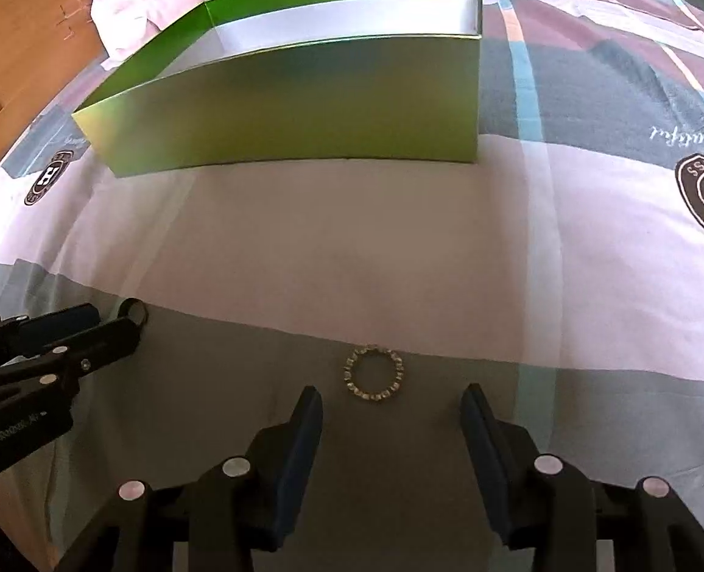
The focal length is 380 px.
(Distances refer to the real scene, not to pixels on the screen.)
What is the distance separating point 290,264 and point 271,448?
97mm

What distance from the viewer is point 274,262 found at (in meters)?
0.171

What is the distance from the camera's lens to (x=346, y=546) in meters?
0.104

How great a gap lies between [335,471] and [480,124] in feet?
0.639

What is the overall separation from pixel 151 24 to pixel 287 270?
2.070 feet

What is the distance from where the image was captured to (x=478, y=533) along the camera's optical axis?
0.321 feet

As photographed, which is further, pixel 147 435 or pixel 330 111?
pixel 330 111

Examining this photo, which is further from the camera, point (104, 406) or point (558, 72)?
point (558, 72)

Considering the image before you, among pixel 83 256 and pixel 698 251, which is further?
pixel 83 256

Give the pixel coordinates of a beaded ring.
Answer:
(373, 374)

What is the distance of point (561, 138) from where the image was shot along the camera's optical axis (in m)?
0.180

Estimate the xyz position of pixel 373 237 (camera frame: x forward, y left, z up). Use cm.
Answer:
(16.7, -0.9, 2.2)

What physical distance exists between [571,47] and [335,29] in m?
0.219

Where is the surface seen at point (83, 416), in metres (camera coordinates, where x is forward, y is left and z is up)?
(0.150, 0.143, -0.065)

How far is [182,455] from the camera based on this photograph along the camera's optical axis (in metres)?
0.132

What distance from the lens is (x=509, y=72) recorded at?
0.224 m

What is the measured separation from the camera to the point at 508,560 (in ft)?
0.296

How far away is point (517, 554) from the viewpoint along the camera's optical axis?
0.091 meters
